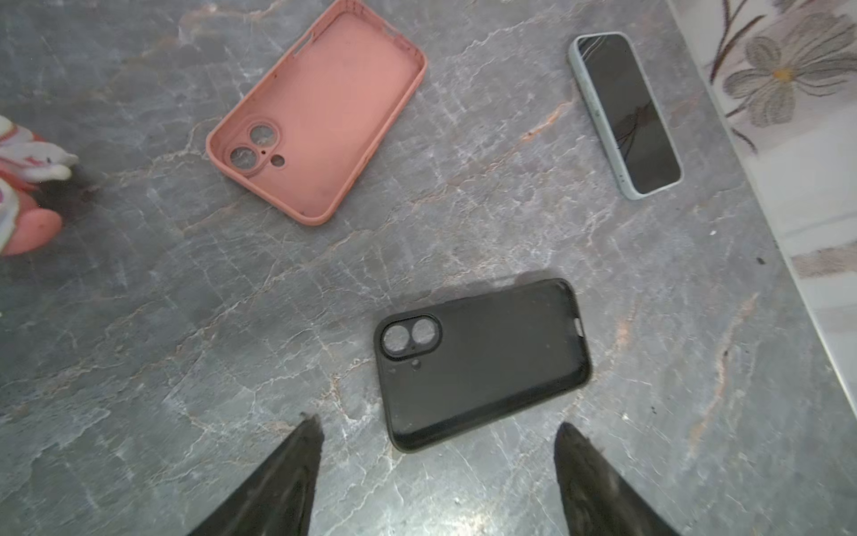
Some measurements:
1. Which is farther from the fingertips of the gripper in this image, the pale case located at <626, 110> or the black phone case located at <482, 362>? Answer in JSON.
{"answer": "pale case"}
2. With respect to the pink case located at <325, 116>, is the pale case located at <626, 110> on the right or the left as seen in the photo? Answer in JSON.
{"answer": "right"}
3. To be placed on the pink case located at <325, 116>, does the black phone case located at <482, 362> have to go down or up in the frame? Answer in JSON.
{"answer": "up"}
